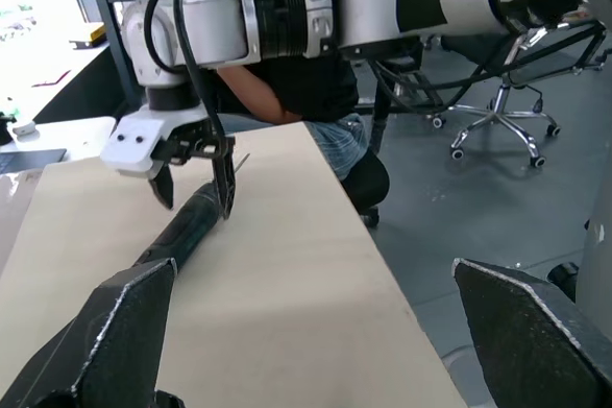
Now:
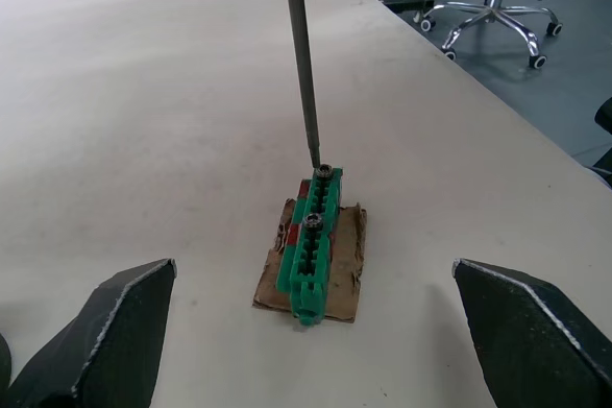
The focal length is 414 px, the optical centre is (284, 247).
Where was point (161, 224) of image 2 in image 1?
out of view
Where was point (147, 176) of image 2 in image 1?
[256, 395]
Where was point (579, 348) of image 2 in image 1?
on the gripper
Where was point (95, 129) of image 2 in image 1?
[224, 356]
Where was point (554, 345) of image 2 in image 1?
on the gripper
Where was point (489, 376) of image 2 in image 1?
on the gripper
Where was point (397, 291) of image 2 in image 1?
out of view
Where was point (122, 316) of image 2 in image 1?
on the gripper
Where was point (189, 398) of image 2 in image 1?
out of view
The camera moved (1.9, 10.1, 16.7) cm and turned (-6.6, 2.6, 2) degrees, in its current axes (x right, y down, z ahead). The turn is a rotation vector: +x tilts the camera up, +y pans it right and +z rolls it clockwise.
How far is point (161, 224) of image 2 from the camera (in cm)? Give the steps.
Match in image 1: out of view, so can't triangulate
Depth: about 13.4 cm
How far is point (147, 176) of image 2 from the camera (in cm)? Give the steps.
Match in image 1: (256, 395)
Lens distortion: small
With the camera's turn undone = (256, 395) rotated by (6.6, -2.6, -2) degrees = (243, 345)
Disparity in y = 345 - 176 = 169 px
Pixels from centre = 345 - 247 = 98 px
Depth = (focal length * move down - pixels from centre * move ahead) / disparity = (414 * 10.1 - 98 * 16.7) / 169 = (4181.4 - 1636.6) / 169 = 2544.8 / 169 = 15.1 cm
